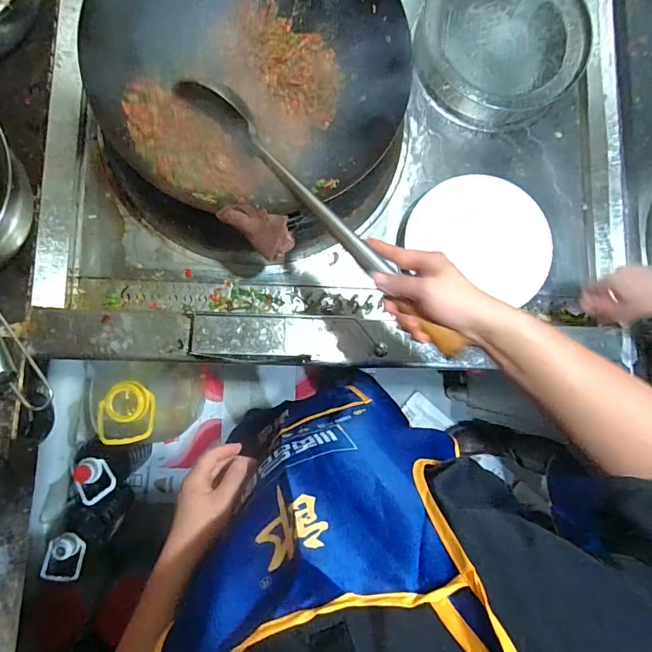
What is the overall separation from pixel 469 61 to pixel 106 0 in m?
0.58

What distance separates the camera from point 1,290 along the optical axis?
60.2 cm

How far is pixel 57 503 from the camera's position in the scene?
3.873ft

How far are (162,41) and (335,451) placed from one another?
2.073 ft

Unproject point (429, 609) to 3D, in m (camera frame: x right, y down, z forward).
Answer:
(0.058, 0.160, 0.244)

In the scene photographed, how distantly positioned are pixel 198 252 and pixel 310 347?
0.825 ft

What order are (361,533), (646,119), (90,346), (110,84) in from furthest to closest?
(646,119) → (90,346) → (110,84) → (361,533)

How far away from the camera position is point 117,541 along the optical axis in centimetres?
126.3

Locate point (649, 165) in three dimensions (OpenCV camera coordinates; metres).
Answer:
(0.620, -0.312, 0.829)

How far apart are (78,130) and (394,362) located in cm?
67.2

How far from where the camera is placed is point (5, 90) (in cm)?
62.8

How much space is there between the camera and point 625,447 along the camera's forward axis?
386 millimetres

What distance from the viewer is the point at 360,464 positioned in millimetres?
396

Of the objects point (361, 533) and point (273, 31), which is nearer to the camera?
point (361, 533)

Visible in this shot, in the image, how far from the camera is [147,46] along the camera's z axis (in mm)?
581

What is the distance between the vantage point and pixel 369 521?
318 mm

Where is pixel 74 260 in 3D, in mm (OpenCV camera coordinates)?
(-426, -111, 670)

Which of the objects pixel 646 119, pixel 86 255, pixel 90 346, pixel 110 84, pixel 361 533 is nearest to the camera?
pixel 361 533

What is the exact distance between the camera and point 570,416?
0.40m

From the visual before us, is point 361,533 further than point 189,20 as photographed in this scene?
No

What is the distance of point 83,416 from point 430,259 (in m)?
1.23

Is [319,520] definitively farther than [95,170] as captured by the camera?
No

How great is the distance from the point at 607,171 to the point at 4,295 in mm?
1035
